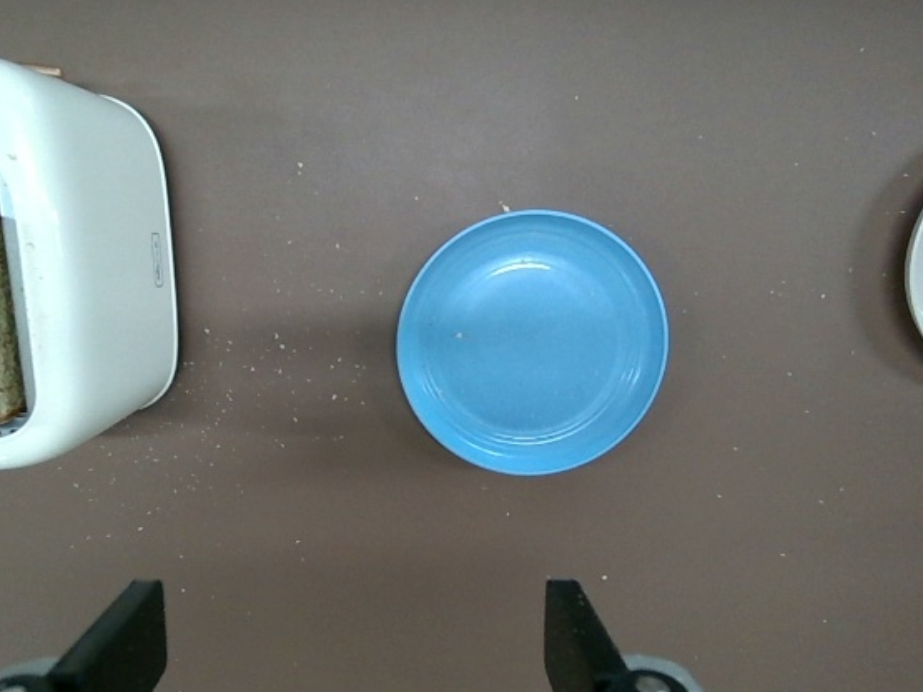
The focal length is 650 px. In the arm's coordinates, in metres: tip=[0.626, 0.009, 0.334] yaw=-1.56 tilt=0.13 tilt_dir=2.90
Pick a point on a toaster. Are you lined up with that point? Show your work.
Toaster: pixel (77, 276)
Spot straight below the gripper: (397, 342)
Offset right in the picture: about -0.167 m
Offset up in the picture: about 0.064 m
Picture right, in the arm's axes = (cos(yaw), sin(yaw)) = (cos(-1.56), sin(-1.56)) = (0.011, -1.000)
Picture up, in the arm's axes = (-sin(yaw), cos(yaw)) = (1.000, 0.011)
Move = offset right * picture right + offset up * picture up = -0.167 * (0.011, -1.000) + 0.064 * (1.000, 0.011) = (0.062, 0.168) m
Goal = tip + move = (0.626, 0.009) + (0.062, 0.168) = (0.688, 0.177) m
Distance to move = sqrt(0.062^2 + 0.168^2) = 0.179 m
Lined up (within 0.02 m)? 0.179 >= 0.02, so no
